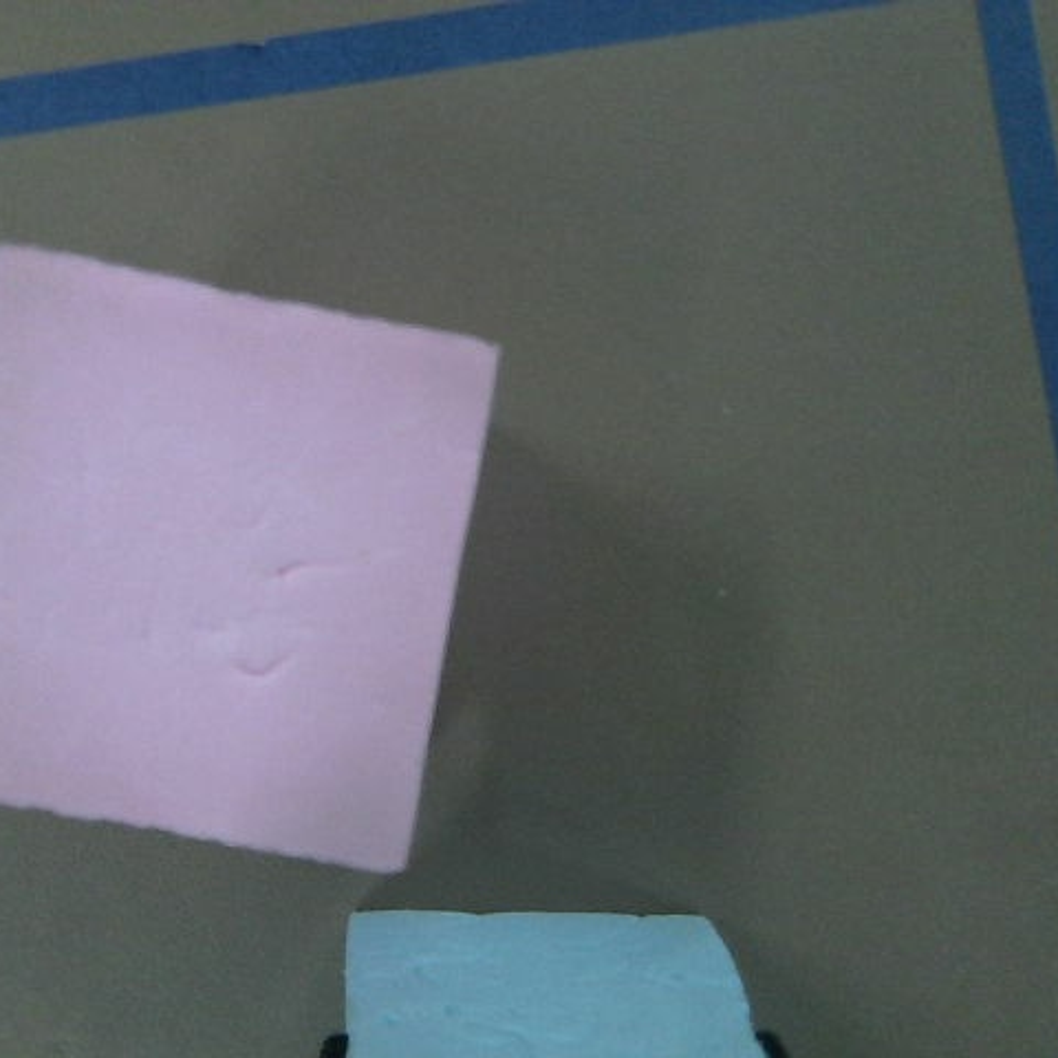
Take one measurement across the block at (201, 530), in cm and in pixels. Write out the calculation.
Physical size ≈ 6.2 cm
Opposite edges: (146, 826), (245, 295)
Apparent size = √((245 − 146)² + (826 − 295)²) = 540 px
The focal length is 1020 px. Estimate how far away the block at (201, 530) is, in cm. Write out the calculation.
Distance = focal length × physical size / apparent size = 1020 × 6.2 / 540 = 11.7 cm
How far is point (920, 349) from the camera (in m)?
0.182
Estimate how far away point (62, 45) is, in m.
0.174
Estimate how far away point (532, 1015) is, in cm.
14.7
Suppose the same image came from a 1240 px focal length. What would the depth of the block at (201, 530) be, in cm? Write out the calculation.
Distance = focal length × physical size / apparent size = 1240 × 6.2 / 540 = 14.2 cm
